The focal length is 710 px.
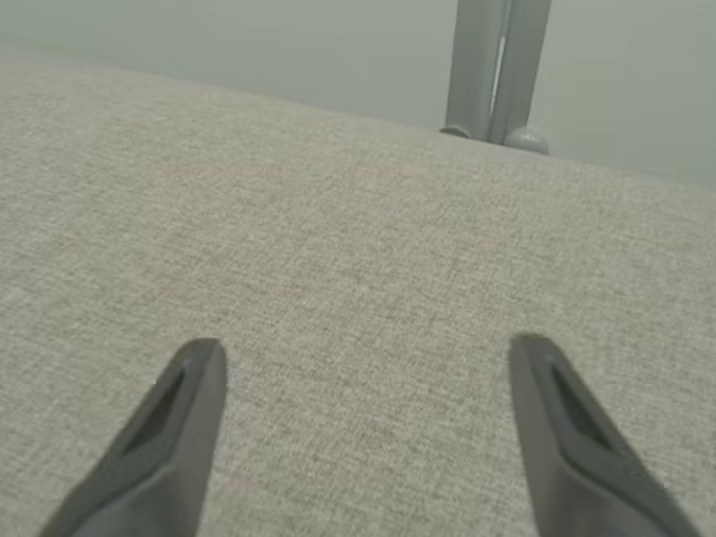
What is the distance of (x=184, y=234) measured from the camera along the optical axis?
0.223m

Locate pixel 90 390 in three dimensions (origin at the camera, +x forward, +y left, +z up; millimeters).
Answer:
(167, 64, -29)

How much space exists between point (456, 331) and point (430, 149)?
4.54 inches

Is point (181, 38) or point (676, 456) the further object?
point (181, 38)

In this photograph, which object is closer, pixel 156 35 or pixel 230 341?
pixel 230 341

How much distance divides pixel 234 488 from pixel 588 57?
1.617ft

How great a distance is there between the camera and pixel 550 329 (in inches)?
7.65

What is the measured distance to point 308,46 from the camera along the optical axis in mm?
611

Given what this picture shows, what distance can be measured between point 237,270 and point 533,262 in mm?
90

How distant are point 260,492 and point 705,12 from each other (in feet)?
1.623

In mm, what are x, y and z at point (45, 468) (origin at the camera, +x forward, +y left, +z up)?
(149, 67, -43)

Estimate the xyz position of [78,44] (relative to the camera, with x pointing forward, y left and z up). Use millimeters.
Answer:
(689, 271, 217)

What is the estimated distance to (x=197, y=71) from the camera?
0.659 m

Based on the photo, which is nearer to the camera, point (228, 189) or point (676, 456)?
point (676, 456)

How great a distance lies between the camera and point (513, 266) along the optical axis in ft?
0.717

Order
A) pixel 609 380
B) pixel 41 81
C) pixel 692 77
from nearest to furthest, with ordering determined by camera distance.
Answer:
pixel 609 380
pixel 41 81
pixel 692 77

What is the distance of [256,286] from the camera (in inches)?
7.98

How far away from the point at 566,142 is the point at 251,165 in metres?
0.390

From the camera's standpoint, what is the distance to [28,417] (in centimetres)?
15.9

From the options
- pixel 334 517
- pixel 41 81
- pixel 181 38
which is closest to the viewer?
pixel 334 517

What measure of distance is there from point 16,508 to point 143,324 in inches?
2.33

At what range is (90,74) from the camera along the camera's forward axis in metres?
0.342

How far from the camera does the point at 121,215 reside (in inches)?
9.06
